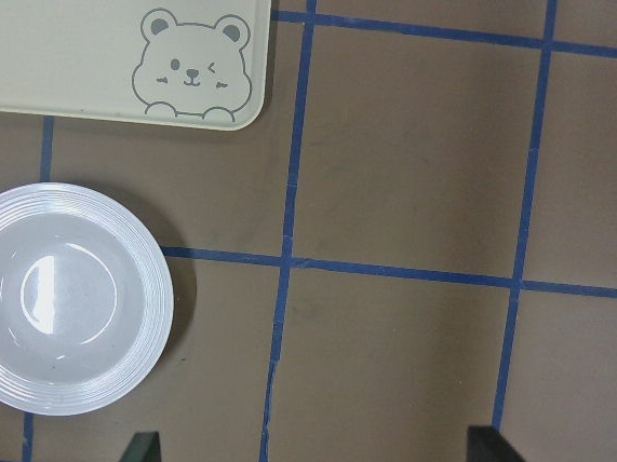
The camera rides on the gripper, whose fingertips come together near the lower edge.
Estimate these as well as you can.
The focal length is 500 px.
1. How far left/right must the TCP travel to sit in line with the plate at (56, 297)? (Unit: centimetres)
Left by 23.0 centimetres.
